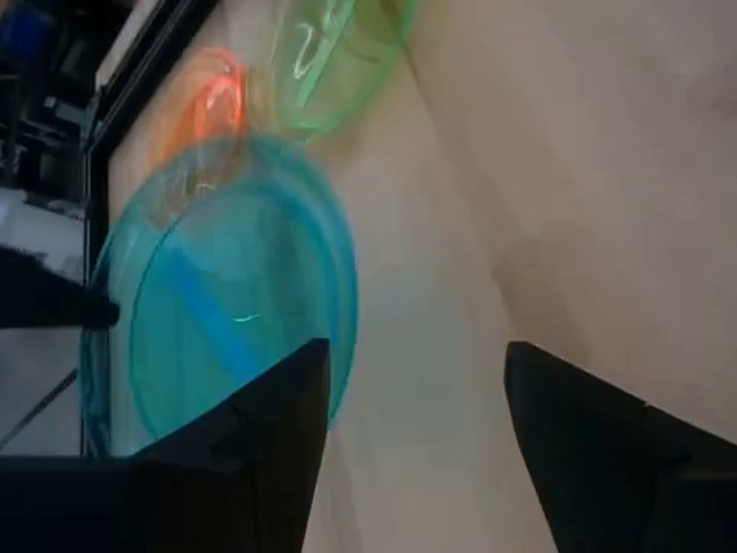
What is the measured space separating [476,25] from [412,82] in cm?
4.2

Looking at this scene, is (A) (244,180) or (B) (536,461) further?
(A) (244,180)

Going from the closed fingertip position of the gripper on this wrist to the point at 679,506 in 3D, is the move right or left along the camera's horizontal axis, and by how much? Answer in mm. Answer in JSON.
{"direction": "right", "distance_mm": 22}

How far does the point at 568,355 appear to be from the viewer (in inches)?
7.16

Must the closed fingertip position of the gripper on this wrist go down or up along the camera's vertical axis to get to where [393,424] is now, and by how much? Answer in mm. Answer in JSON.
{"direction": "down", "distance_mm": 49}

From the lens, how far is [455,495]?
203 millimetres

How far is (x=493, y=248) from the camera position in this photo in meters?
0.21

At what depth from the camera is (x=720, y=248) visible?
6.12 inches

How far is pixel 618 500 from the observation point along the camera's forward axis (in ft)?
0.21

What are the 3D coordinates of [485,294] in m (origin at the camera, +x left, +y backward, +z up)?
(-0.050, -0.211, -0.008)

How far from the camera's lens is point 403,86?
0.883 feet

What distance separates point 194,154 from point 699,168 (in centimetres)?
37.6

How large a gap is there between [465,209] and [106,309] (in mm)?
183

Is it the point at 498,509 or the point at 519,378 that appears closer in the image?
the point at 519,378

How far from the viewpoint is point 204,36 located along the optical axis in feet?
1.51

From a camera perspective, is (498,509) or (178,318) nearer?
(498,509)

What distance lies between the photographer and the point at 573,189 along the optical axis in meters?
0.19

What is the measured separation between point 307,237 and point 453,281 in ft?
0.36

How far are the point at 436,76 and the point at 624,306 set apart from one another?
150mm

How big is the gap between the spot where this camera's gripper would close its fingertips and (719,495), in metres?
0.06

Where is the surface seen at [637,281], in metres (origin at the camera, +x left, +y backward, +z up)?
(-0.094, -0.170, -0.002)

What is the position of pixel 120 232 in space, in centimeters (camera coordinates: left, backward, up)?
(25.0, -50.8, 4.4)

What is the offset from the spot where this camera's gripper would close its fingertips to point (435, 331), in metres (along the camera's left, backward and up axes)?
(-0.017, -0.116, -0.004)

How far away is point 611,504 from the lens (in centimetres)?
6.7

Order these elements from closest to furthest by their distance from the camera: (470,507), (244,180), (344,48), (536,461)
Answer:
(536,461) → (470,507) → (344,48) → (244,180)

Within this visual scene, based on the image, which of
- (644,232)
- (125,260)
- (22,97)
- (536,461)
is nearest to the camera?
(536,461)

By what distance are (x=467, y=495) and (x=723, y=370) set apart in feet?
0.34
